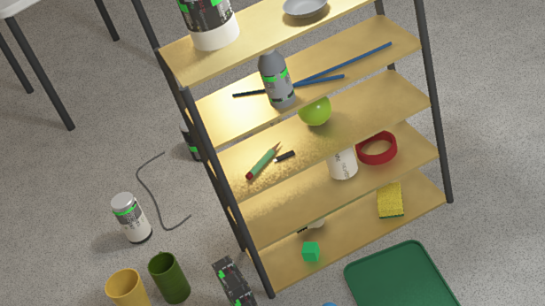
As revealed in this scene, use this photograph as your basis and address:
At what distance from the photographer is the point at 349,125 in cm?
143.5

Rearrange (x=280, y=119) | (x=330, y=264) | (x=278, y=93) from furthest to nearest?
(x=280, y=119) > (x=330, y=264) > (x=278, y=93)

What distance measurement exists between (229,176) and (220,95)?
16.5 centimetres

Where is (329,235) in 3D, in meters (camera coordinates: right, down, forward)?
(0.129, 0.189, 1.609)

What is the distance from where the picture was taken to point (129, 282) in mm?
1573

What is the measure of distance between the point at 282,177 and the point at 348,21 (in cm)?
108.1

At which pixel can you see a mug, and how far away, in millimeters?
(170, 280), 1536 millimeters

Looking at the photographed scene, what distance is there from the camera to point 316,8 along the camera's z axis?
1.246 m

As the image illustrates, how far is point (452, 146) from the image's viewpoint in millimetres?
1734

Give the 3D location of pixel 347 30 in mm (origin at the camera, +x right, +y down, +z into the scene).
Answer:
(156, -254, 1441)

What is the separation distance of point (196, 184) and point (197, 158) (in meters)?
0.089

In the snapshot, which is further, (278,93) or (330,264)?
(330,264)

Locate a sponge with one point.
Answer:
(390, 201)

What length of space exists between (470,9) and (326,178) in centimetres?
94.2

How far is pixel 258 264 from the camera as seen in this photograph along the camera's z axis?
1.452 metres

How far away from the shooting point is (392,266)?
1.502m

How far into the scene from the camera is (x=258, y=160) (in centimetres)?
142.7

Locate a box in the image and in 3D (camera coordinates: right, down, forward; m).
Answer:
(241, 299), at (-0.060, 0.284, 1.362)

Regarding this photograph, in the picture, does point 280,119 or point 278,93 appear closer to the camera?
point 278,93

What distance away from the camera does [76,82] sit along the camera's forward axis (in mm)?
2490
